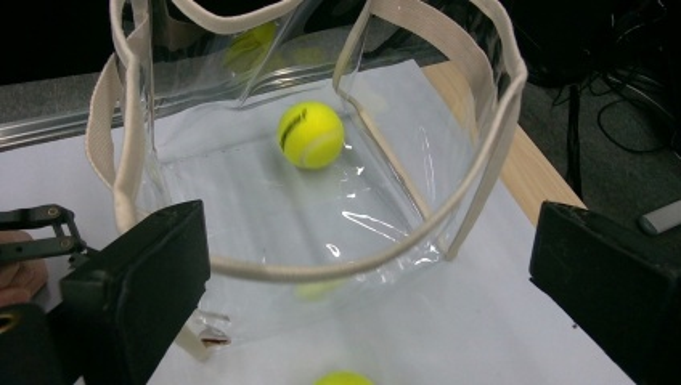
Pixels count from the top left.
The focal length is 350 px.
Input: What's the actual width across the gripped tennis ball @ 310,132, in cm?
Output: 6.5
Input: depth from camera for the gripped tennis ball @ 310,132
Report lengths in cm.
Output: 34.1
